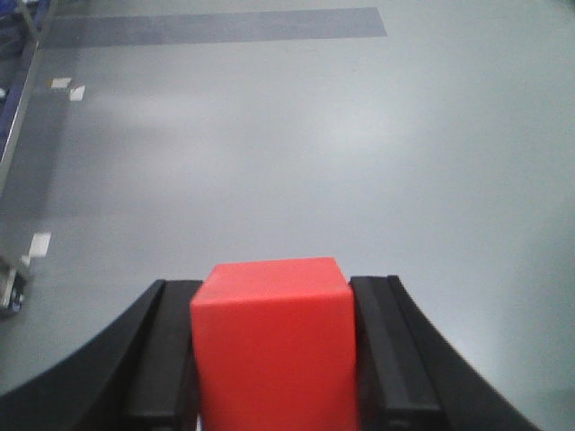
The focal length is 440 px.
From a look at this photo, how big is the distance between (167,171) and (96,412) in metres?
1.39

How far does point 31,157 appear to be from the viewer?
144.5 centimetres

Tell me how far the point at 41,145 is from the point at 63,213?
0.977ft

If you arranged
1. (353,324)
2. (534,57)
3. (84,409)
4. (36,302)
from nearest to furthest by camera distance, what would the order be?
(84,409) → (353,324) → (36,302) → (534,57)

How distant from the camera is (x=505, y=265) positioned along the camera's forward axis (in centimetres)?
124.5

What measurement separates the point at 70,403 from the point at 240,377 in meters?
0.04

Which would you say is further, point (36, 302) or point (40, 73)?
point (40, 73)

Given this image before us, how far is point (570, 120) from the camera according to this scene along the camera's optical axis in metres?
1.56

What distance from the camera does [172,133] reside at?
4.977 ft

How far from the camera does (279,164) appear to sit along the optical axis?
144.0 cm

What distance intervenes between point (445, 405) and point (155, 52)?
1.85m

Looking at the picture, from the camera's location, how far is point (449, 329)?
3.751 feet

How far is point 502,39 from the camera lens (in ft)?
5.90

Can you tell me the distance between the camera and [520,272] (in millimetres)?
1233

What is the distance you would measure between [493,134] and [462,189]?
0.913 feet

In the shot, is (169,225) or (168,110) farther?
(168,110)

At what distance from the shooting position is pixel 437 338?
0.314ft

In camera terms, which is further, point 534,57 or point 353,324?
point 534,57

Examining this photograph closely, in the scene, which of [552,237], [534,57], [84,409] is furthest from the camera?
[534,57]

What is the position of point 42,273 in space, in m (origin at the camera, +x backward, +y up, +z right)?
(-1.216, -0.206, -0.630)

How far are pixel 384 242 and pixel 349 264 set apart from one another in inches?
4.98

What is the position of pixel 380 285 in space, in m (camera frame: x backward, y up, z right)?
(-0.112, -0.022, 0.026)

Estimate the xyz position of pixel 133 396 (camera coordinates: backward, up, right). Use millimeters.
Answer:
(-92, -41, -29)
